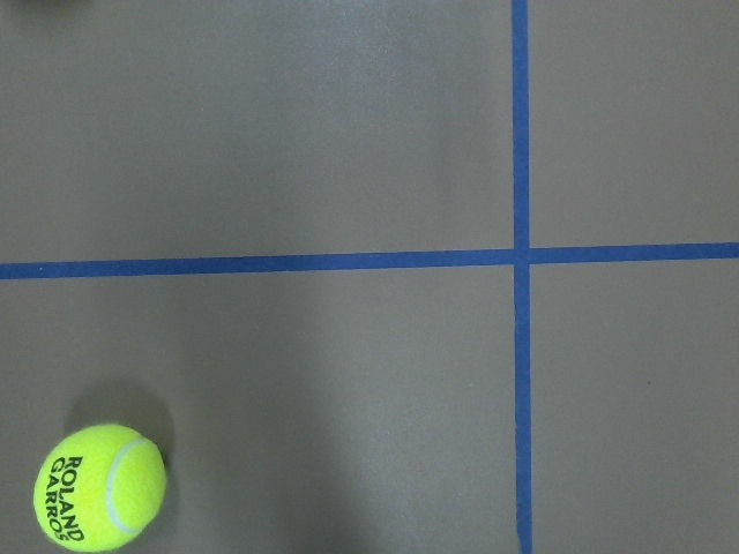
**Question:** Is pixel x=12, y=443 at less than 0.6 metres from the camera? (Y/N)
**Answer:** Y

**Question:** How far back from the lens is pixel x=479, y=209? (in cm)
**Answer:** roughly 33.7 centimetres

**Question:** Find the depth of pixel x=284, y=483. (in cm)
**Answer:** roughly 34.6 centimetres

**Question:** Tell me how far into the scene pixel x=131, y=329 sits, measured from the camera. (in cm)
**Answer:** roughly 33.9 centimetres

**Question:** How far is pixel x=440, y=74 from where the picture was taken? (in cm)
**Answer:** roughly 33.2 centimetres

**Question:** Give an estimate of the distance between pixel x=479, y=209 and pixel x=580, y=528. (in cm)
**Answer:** roughly 21.9 centimetres

